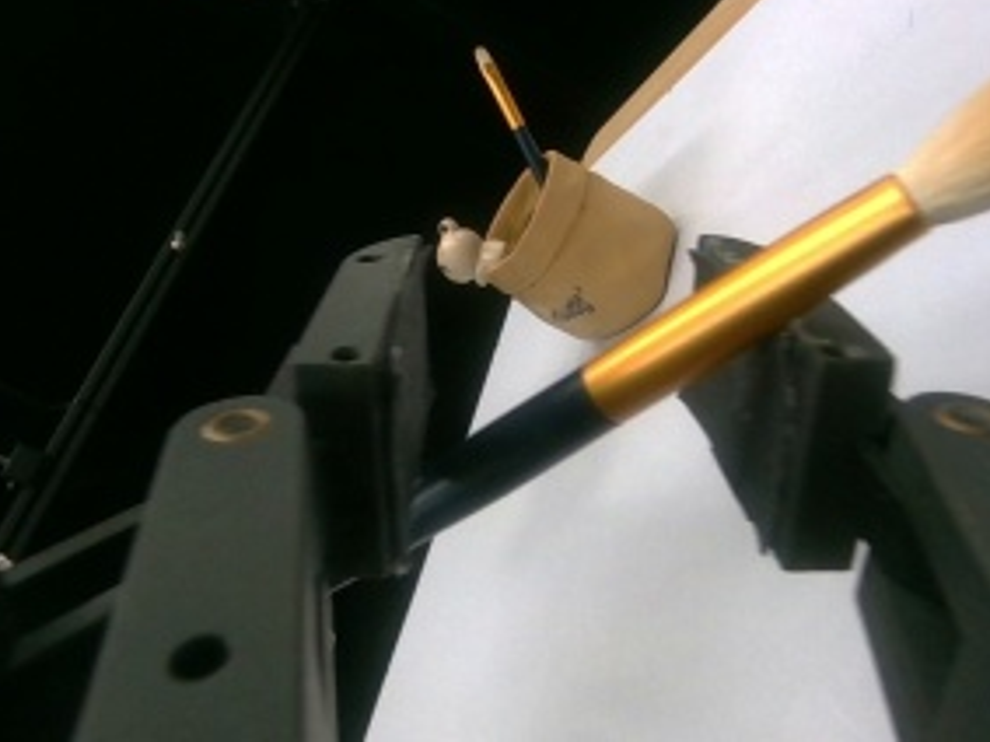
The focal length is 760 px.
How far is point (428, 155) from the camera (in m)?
1.306
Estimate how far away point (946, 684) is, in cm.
6.2
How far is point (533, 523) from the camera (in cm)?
39.4
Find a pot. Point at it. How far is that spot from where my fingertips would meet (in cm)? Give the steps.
Where the fingertips would meet: at (566, 366), depth ~ 11.2 cm
Pot: at (589, 246), depth ~ 35.7 cm
Ahead = object depth - fingertip depth = 35.7 - 11.2 = 24.5 cm
Right of the fingertips ~ 3.0 cm
Down from the fingertips ~ -4.2 cm
Distance = sqrt(ahead**2 + right**2 + down**2) = sqrt(24.5**2 + 3.0**2 + (-4.2)**2) = 25.0 cm
